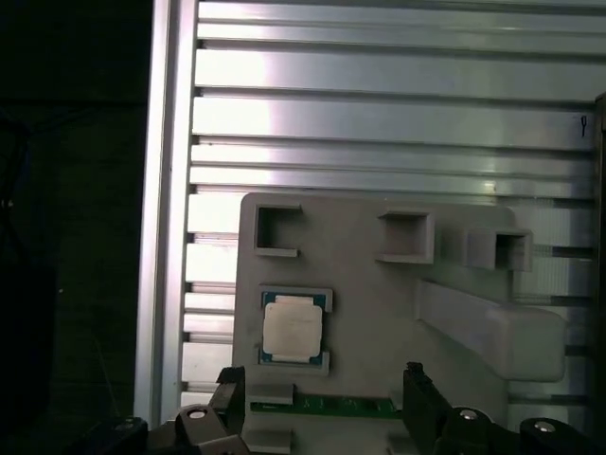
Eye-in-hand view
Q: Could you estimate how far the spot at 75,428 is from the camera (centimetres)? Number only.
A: 112.6
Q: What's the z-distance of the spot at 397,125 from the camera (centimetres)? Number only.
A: 30.5
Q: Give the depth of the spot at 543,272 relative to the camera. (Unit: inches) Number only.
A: 11.9
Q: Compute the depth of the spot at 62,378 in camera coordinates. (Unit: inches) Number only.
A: 44.4
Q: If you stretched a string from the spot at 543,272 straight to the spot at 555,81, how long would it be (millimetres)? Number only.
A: 157
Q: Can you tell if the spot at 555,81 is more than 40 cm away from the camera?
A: no
